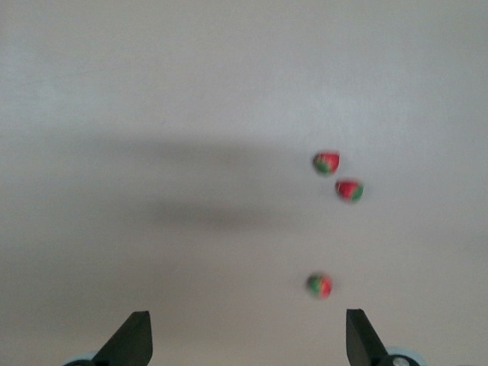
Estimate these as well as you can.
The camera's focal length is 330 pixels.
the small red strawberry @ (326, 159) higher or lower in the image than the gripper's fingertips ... Higher.
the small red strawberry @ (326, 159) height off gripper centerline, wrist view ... 74 mm up.
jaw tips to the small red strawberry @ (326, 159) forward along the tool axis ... 307 mm.
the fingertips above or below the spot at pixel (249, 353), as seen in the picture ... Above.
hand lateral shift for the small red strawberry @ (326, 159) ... 91 mm right.
